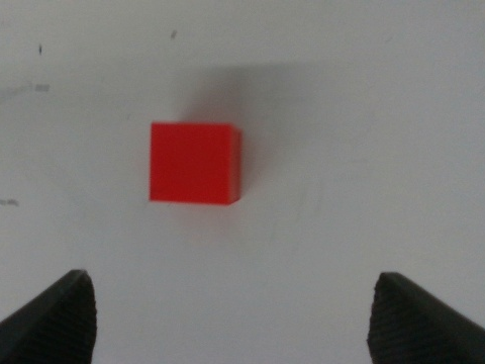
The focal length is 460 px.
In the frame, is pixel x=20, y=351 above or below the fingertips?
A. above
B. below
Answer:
B.
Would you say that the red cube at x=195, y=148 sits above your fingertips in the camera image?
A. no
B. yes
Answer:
B.
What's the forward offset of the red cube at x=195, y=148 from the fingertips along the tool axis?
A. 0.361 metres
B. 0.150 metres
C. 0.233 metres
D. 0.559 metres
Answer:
B.
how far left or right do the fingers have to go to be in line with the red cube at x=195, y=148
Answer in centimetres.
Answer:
Left: 1.4 centimetres.
